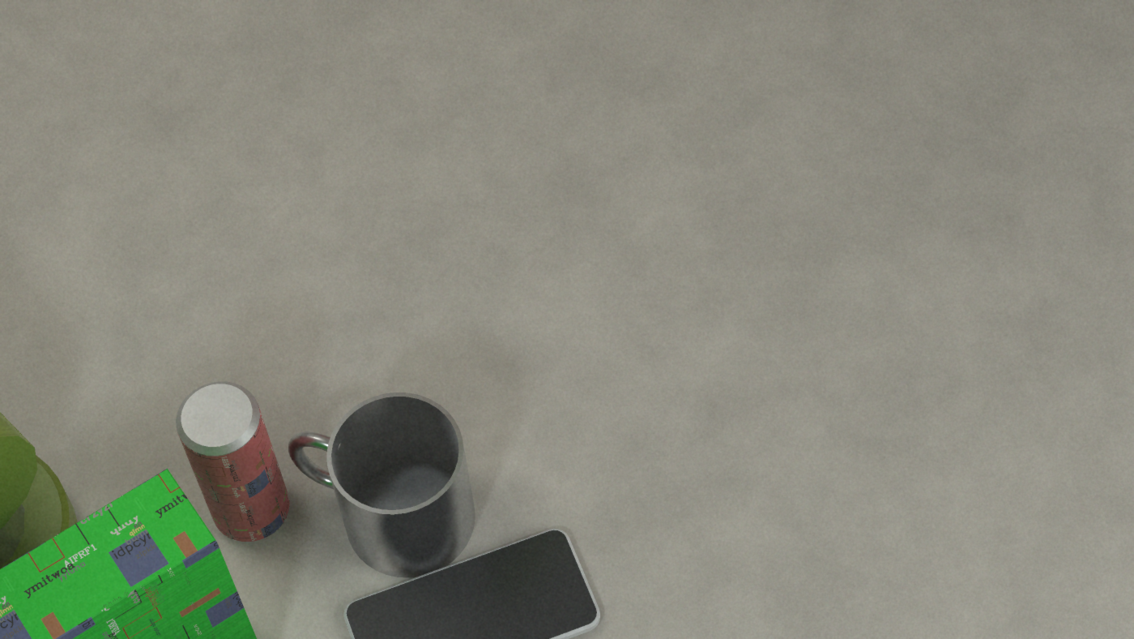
the can at pixel 233,461 to the phone at pixel 487,598 dist	0.6 ft
d(the mug at pixel 396,473, the point at 75,477)	0.7 ft
distance camera to the mug at pixel 396,473	4.9 ft
the can at pixel 233,461 range from camera	4.5 ft
